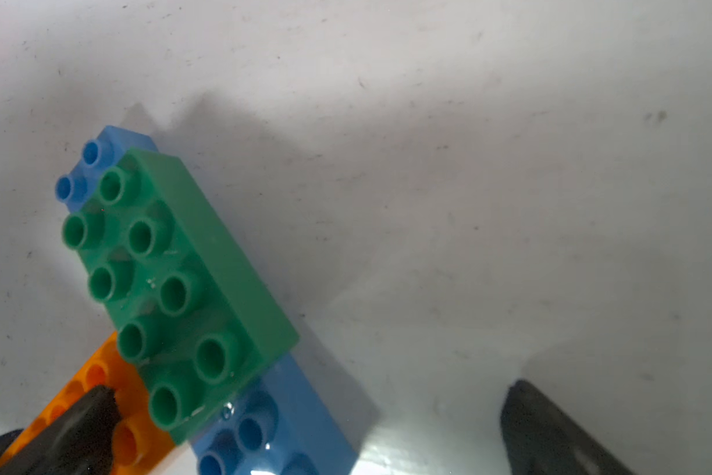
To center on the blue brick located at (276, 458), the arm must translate left.
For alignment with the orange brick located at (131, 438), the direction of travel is left.
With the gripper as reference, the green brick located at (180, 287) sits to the left.
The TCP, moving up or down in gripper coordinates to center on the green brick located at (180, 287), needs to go 2.3 cm up.
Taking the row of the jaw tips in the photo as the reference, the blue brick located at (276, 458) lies below it.
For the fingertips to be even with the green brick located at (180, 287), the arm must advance 1.2 cm.
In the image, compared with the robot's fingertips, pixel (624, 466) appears lower.
